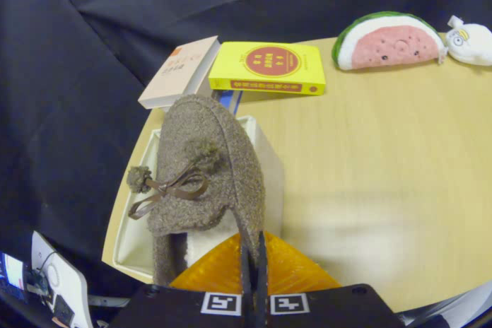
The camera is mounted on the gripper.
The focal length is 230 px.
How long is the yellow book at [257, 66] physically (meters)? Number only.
0.259
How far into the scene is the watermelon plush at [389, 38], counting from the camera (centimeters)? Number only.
42.7
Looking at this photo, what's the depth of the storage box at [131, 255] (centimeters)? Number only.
24.0
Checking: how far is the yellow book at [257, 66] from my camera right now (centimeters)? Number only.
50.5
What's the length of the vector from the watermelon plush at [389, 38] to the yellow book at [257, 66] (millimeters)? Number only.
326
